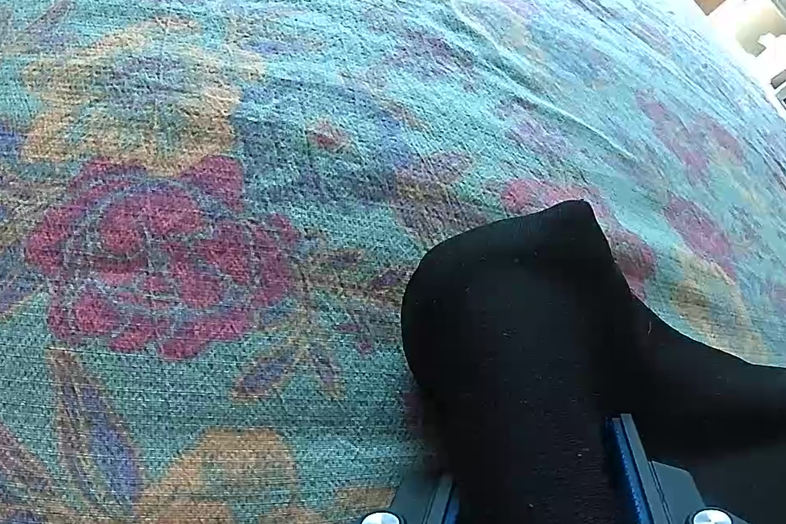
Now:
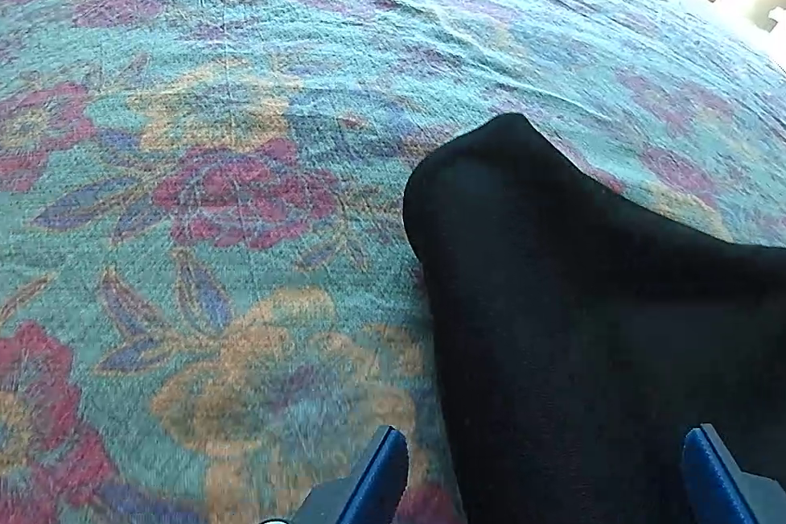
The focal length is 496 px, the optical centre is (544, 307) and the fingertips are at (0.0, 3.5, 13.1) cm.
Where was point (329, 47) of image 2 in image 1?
[309, 17]
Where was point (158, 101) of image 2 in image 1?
[62, 75]
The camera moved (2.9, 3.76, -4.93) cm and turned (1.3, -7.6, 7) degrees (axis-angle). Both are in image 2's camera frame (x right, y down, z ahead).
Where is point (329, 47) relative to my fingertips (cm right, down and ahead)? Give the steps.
In image 1: (309, 17)
Lens distortion: too large to triangulate
Depth by eye ≈ 20.8 cm
Right of the camera ≈ -10.8 cm
Down from the camera ≈ -13.1 cm
Offset = (right, down, depth) - fingertips = (-10.8, -13.1, 20.8) - (0.0, 3.5, 13.1) = (-10.8, -16.6, 7.7) cm
Would closing now pinch that exact spot? no
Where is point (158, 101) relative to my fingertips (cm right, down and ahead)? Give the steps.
In image 1: (62, 75)
Lens distortion: too large to triangulate
Depth by eye ≈ 14.0 cm
Right of the camera ≈ -15.5 cm
Down from the camera ≈ -8.3 cm
Offset = (right, down, depth) - fingertips = (-15.5, -8.3, 14.0) - (0.0, 3.5, 13.1) = (-15.5, -11.8, 0.9) cm
Would closing now pinch that exact spot? no
